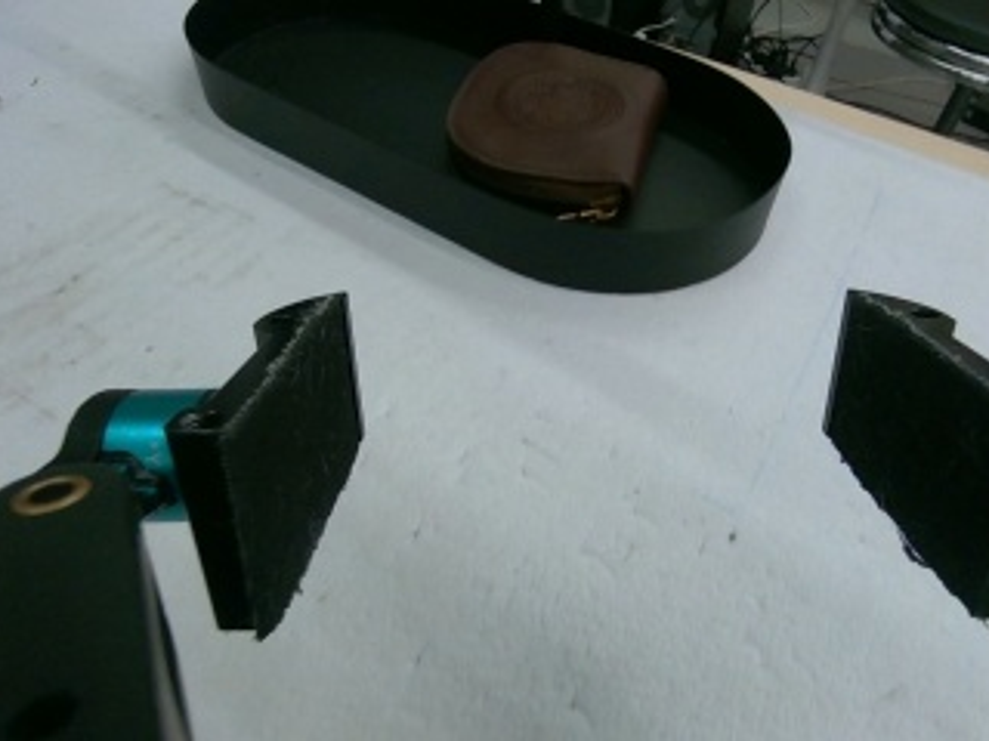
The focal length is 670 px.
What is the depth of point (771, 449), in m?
0.21
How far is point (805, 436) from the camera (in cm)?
21.2
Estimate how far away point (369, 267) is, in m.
0.25
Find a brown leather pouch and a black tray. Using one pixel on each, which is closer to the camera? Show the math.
Brown leather pouch: at (557, 106), depth ~ 28.3 cm
Black tray: at (329, 75), depth ~ 34.5 cm
Comparison: 28.3 < 34.5
Closer: brown leather pouch
